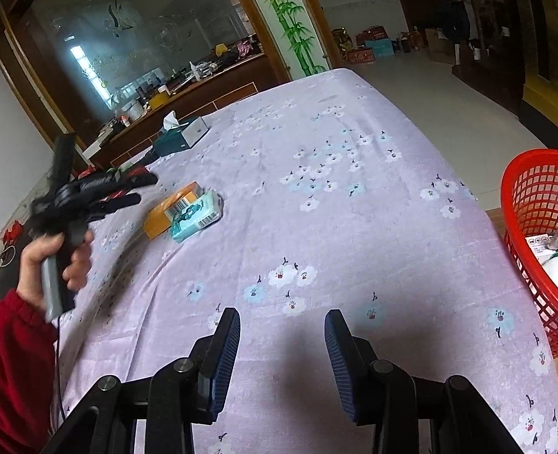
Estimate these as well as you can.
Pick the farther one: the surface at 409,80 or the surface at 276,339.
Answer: surface at 409,80
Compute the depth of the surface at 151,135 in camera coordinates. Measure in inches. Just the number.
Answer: 46.9
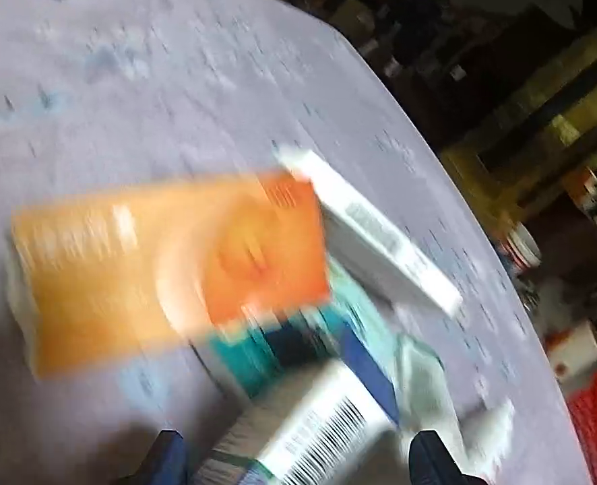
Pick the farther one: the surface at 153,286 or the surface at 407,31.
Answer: surface at 407,31
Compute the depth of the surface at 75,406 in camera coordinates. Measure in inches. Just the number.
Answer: 4.4
